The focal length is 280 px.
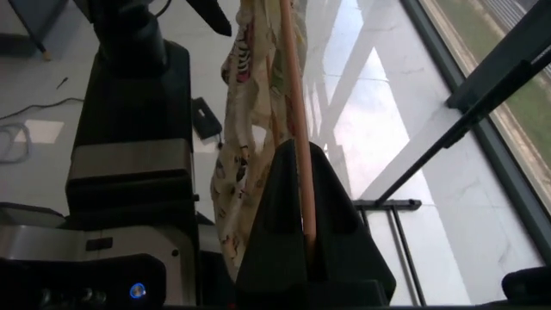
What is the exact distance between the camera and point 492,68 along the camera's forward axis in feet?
4.524

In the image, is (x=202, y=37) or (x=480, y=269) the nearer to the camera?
(x=480, y=269)

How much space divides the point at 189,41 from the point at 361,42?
1.087 meters

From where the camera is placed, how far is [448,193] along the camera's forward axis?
50.51 inches

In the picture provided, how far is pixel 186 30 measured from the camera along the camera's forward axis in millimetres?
1665

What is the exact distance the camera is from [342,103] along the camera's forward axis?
4.945ft

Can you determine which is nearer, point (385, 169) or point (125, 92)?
point (125, 92)

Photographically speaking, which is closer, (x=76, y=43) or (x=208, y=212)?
(x=208, y=212)

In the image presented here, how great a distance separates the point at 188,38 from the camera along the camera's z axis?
64.24 inches

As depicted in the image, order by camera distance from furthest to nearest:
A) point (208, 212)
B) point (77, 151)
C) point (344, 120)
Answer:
1. point (344, 120)
2. point (208, 212)
3. point (77, 151)

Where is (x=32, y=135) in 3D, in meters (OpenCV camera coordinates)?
(-1.011, -0.086, 1.147)

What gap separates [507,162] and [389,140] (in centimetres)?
58.4

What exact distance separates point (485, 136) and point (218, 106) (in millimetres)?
1401

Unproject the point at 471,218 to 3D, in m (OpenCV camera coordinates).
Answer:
(0.870, 0.274, 1.225)

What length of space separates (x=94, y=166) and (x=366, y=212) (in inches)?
41.84

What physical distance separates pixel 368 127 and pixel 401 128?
7.42 inches

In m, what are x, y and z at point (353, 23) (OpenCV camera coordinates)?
(0.550, -0.926, 1.938)

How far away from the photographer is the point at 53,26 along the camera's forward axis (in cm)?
151.9

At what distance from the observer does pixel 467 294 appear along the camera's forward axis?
1044 mm

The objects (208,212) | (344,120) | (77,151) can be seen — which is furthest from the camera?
(344,120)

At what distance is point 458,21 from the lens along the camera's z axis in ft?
5.810

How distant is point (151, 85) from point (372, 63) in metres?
1.609

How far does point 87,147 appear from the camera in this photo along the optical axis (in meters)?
0.349
